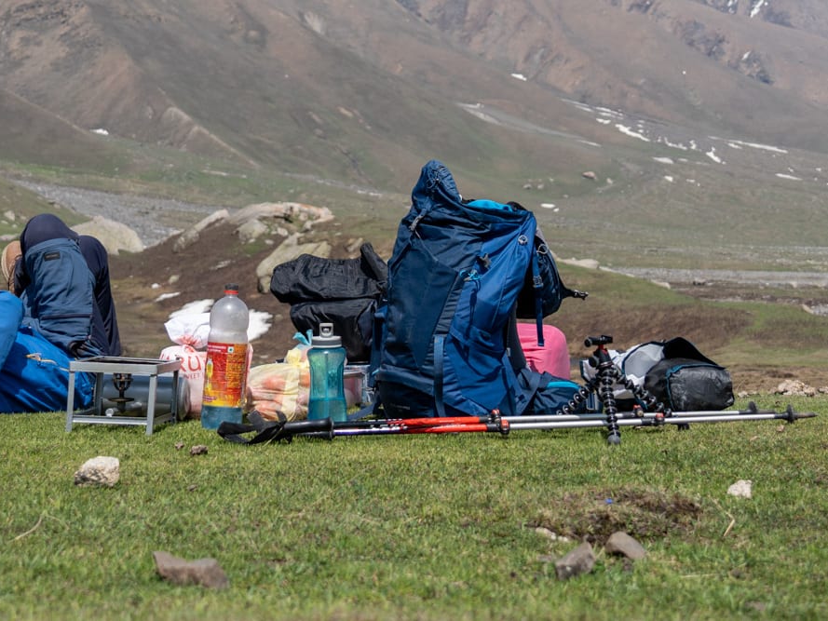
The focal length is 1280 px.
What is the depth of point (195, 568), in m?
5.414
